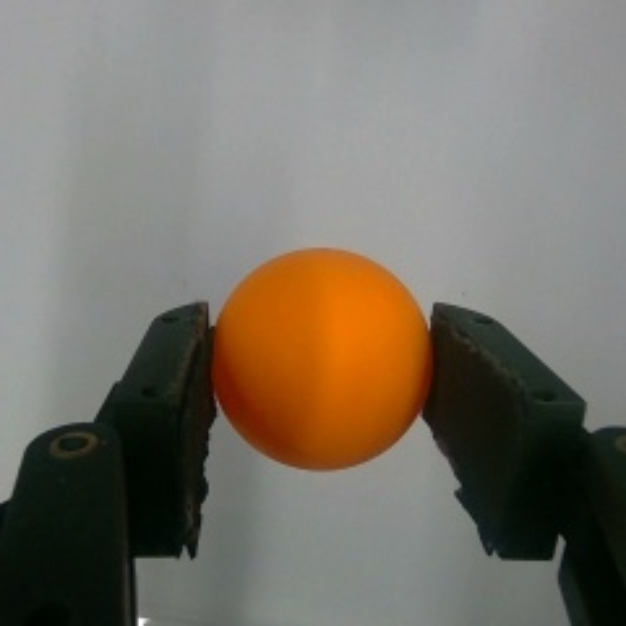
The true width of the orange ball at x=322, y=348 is 3.3 centimetres.
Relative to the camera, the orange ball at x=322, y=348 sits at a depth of 7.9 centimetres.
